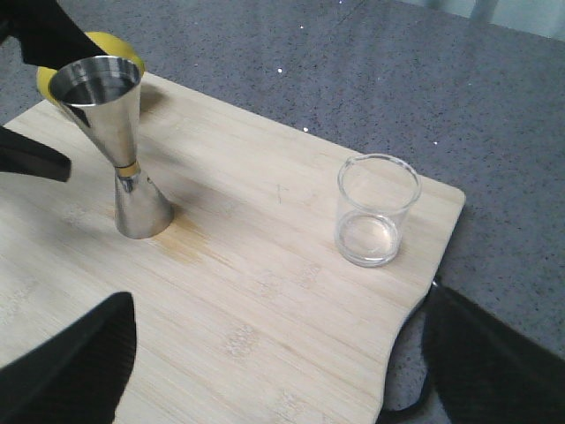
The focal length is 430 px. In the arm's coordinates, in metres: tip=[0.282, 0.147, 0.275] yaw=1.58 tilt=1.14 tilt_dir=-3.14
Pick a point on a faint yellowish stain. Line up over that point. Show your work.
Faint yellowish stain: pixel (190, 239)
Spot straight below the gripper: below the picture
Offset right in the picture ≈ -0.066 m
Offset up in the picture ≈ 0.138 m
Picture right, in the arm's axes = (cos(yaw), sin(yaw)) = (cos(1.58), sin(1.58)) = (-0.009, 1.000)
Picture up, in the arm's axes = (-sin(yaw), cos(yaw)) = (-1.000, -0.009)
Move = offset right × picture right + offset up × picture up = -0.066 × (-0.009, 1.000) + 0.138 × (-1.000, -0.009) = (-0.137, -0.067) m
Target = tip + move = (0.282, 0.147) + (-0.137, -0.067) = (0.145, 0.080) m
Distance to move = √((-0.137)² + (-0.067)²) = 0.153 m
Lined up already (within 0.02 m)? 0.153 ≥ 0.02, so no
